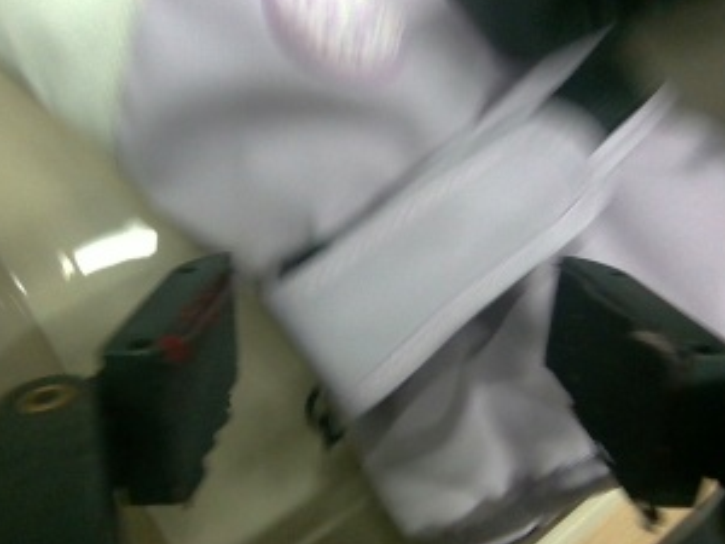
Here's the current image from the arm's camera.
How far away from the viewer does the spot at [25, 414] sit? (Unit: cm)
It's 6.0cm away.
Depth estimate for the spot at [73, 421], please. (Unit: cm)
Close to 5.8cm.
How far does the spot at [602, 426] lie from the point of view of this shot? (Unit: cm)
The camera is 8.6cm from the spot at [602, 426].
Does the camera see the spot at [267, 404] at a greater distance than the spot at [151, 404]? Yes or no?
Yes
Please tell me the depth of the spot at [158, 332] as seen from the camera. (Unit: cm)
About 6.9cm.
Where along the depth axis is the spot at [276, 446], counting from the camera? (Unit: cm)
14.8cm, roughly.
